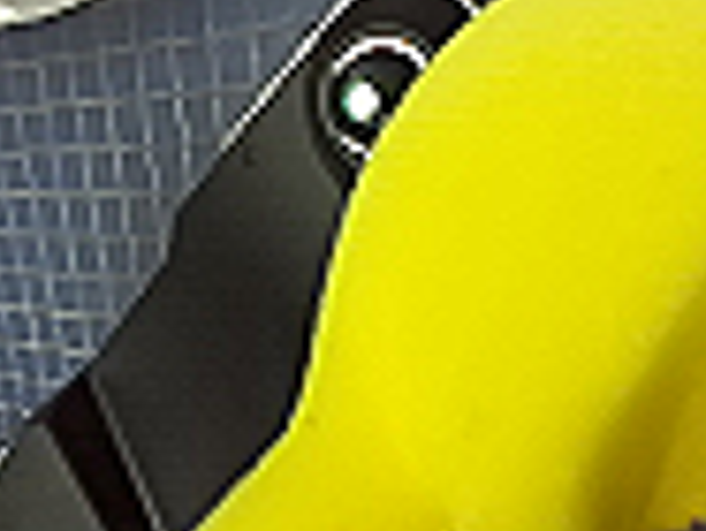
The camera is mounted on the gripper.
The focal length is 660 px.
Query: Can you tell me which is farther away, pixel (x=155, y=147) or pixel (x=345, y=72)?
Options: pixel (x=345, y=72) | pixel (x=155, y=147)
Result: pixel (x=155, y=147)
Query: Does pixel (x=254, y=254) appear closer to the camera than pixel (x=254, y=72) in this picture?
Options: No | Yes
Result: Yes
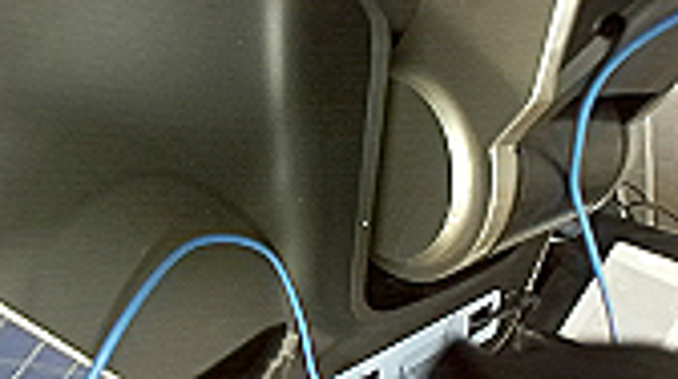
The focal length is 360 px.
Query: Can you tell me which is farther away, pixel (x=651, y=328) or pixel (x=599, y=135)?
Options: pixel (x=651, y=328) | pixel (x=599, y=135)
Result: pixel (x=651, y=328)
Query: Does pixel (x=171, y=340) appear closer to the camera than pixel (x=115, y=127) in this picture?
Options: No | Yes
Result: No
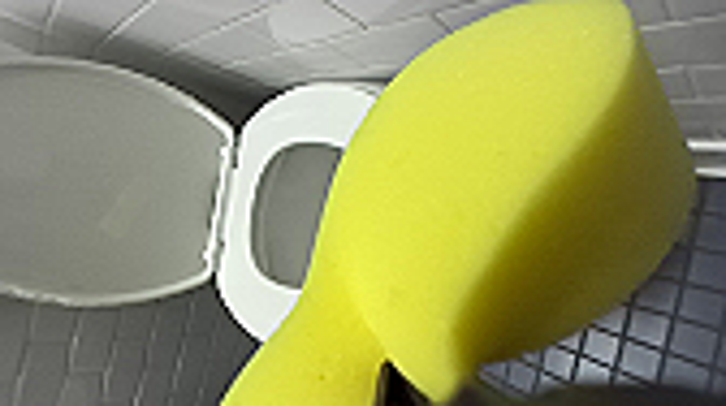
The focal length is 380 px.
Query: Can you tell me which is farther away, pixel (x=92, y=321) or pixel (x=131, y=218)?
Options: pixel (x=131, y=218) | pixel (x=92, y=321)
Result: pixel (x=92, y=321)
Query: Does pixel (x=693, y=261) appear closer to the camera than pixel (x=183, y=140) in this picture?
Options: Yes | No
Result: Yes
